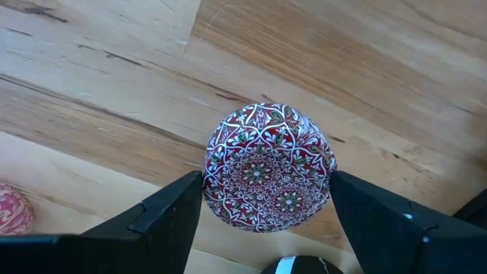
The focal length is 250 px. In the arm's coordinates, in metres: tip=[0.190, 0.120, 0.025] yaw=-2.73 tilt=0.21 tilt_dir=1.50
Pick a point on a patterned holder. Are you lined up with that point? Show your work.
Patterned holder: pixel (267, 168)
Where the gripper would land: (272, 180)
Error right in the image ≈ -0.002 m
Error up in the image ≈ 0.007 m
Image right, in the arm's axes = (cos(yaw), sin(yaw)) = (cos(-2.73), sin(-2.73)) = (-0.916, -0.400)
Image up, in the arm's axes = (-sin(yaw), cos(yaw)) = (0.400, -0.916)
Move = error right * image right + error up * image up = -0.002 * (-0.916, -0.400) + 0.007 * (0.400, -0.916) = (0.005, -0.006) m
Goal = tip + move = (0.190, 0.120) + (0.005, -0.006) = (0.195, 0.114) m
Length of the move = sqrt(0.005^2 + (-0.006)^2) = 0.008 m
Lined up (within 0.02 m)? 0.008 < 0.02, so yes
